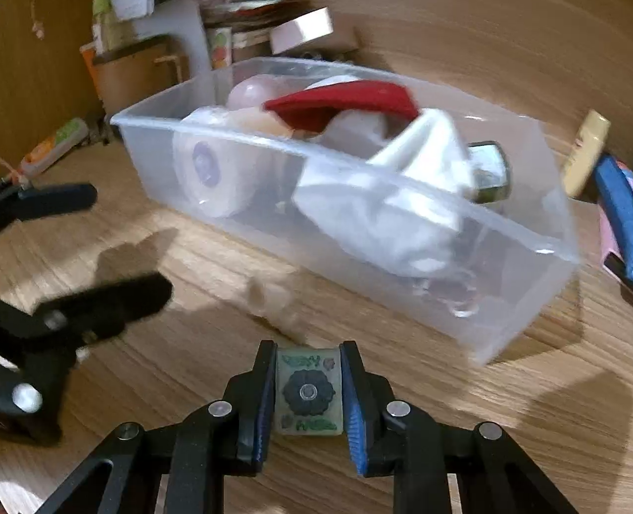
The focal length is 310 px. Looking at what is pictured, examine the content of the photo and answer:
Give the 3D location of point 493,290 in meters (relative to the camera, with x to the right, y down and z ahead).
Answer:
(0.068, 0.012, 0.103)

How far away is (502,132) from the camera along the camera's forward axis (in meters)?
0.187

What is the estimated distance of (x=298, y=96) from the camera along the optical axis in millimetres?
125

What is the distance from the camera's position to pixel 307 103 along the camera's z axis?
0.123 meters

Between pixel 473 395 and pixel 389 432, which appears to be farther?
pixel 473 395

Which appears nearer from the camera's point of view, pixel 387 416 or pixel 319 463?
pixel 387 416

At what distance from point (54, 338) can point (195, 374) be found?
0.231 feet

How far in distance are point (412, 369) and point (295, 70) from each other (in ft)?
0.828

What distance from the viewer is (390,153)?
0.126 m

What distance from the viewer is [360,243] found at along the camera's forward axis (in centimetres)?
12.9

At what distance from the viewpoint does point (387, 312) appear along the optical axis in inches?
5.86

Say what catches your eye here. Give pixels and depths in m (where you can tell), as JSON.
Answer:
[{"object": "cream tube", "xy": [584, 152]}, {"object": "dark flower", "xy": [308, 391], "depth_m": 0.105}, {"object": "clear plastic bin", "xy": [522, 293]}]

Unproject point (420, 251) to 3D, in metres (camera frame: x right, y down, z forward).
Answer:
(0.040, -0.002, 0.113)

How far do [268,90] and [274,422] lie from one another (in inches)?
8.83

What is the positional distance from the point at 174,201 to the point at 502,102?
0.341 meters

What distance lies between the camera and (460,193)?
11.5cm

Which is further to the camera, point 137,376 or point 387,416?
point 137,376

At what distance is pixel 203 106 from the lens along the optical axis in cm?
22.0
